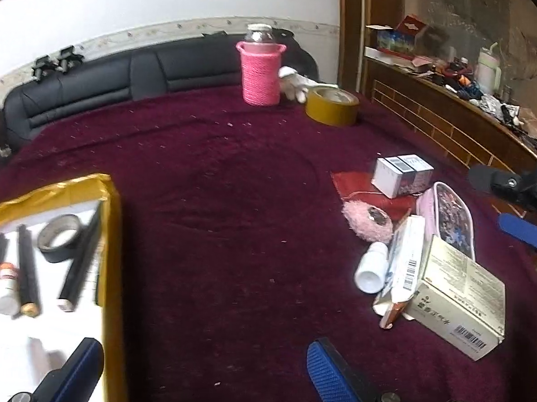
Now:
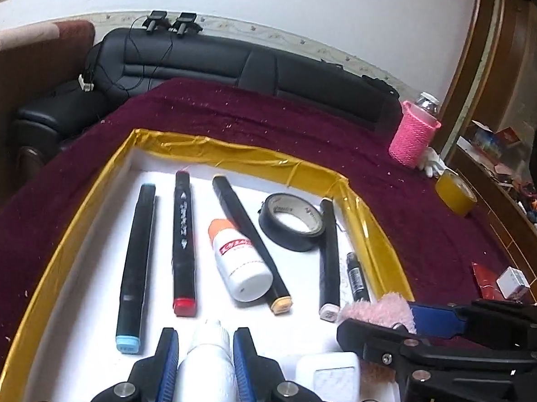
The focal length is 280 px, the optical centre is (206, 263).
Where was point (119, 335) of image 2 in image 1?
out of view
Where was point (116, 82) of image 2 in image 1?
[27, 137]
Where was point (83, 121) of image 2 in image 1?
hidden
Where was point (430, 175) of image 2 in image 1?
[302, 100]
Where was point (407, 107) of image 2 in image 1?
[241, 49]
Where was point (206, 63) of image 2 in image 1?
[96, 87]
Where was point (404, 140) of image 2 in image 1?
[250, 81]
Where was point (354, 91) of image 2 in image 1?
hidden
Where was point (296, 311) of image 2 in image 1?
[47, 311]
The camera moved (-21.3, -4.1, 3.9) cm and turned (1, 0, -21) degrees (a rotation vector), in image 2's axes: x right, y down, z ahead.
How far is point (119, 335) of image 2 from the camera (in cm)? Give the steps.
In image 1: out of view, so can't triangulate
Estimated depth: about 13.6 cm
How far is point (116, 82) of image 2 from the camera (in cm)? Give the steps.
In image 1: (27, 137)
Lens distortion: too large to triangulate
Estimated depth: about 120.1 cm
